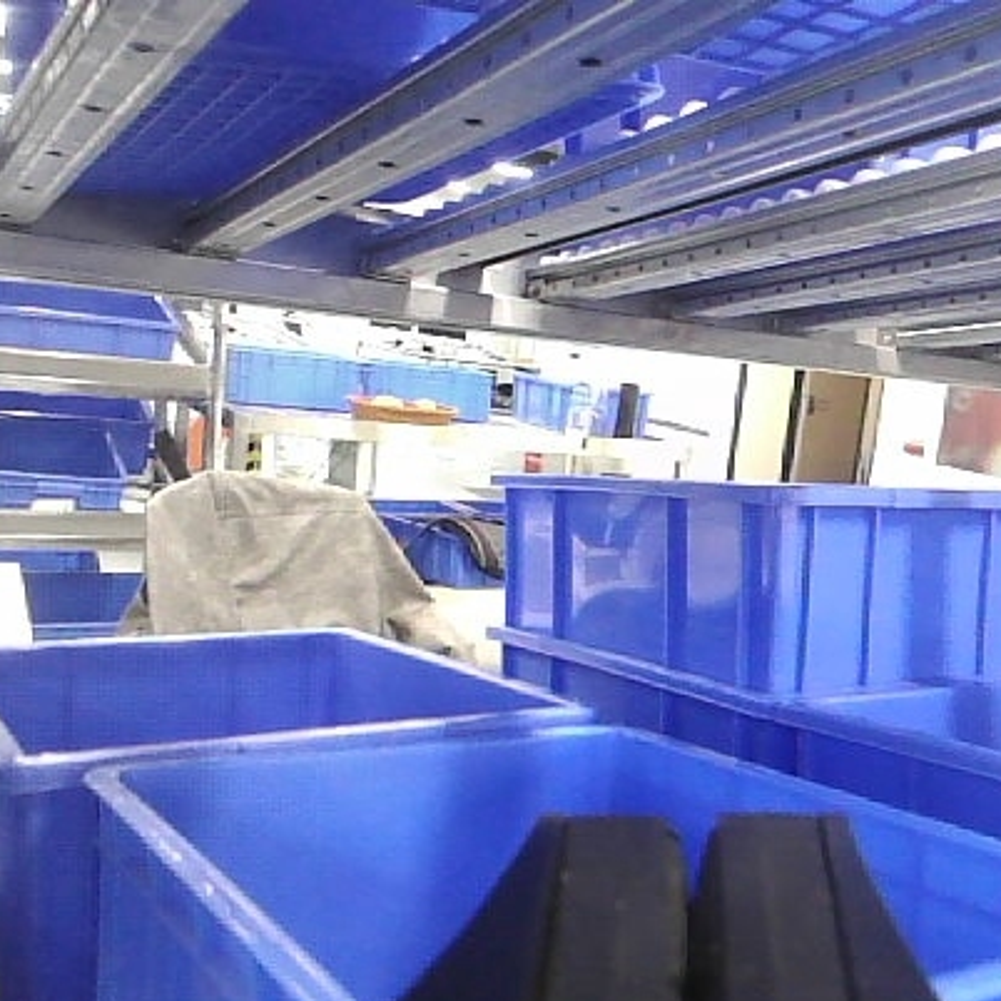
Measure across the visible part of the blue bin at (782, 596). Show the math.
True size ≈ 14.9 cm
Endpoints: (780, 693), (786, 487)
Size in the image = √((786 − 780)² + (693 − 487)²) = 206 px
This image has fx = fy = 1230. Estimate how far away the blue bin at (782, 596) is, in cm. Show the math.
Distance = focal length × true size ÷ size in the image = 1230 × 14.9 ÷ 206 = 89.0 cm
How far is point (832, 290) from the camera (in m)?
1.033
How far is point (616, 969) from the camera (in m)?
0.092
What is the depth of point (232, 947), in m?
0.397
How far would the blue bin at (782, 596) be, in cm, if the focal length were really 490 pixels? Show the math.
Distance = focal length × true size ÷ size in the image = 490 × 14.9 ÷ 206 = 35.4 cm
